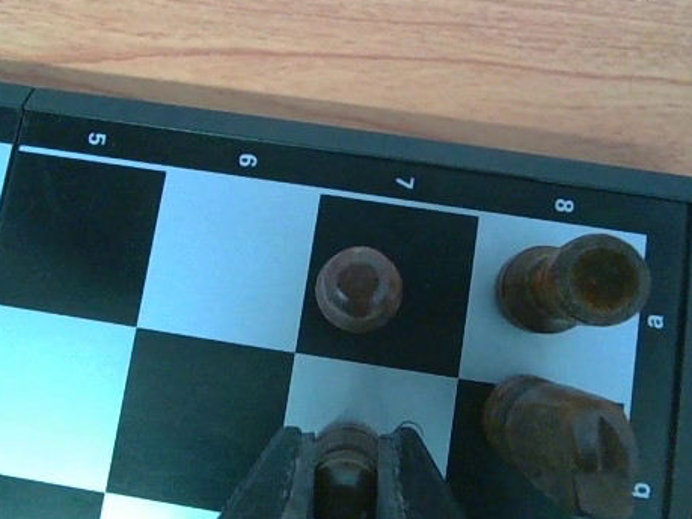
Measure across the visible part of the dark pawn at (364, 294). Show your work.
Actual size ≈ 1.3 cm
Opposite edges: (329, 260), (388, 318)
Size in pixels = √((388 - 329)² + (318 - 260)²) = 83 px
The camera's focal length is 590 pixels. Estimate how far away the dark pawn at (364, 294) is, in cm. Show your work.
Depth = focal length · actual size / size in pixels = 590 · 1.3 / 83 = 9.2 cm
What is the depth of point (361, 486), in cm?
8.8
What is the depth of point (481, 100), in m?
0.136
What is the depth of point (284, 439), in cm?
8.2
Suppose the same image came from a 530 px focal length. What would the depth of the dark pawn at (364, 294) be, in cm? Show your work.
Depth = focal length · actual size / size in pixels = 530 · 1.3 / 83 = 8.3 cm
